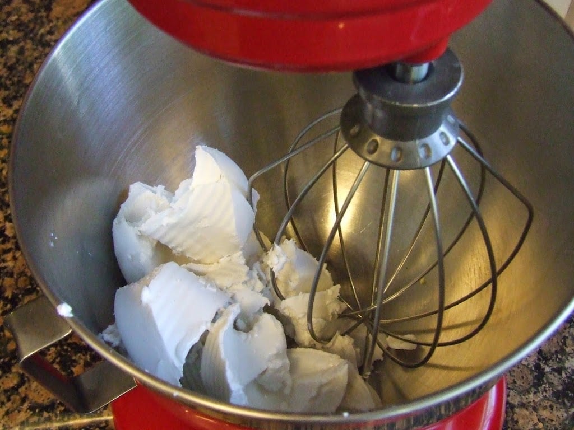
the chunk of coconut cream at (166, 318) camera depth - 43 centimetres.
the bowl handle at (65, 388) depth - 40 centimetres.
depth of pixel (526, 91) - 44 centimetres.
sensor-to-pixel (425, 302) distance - 49 centimetres.
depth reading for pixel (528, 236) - 43 centimetres.
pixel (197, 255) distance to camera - 49 centimetres.
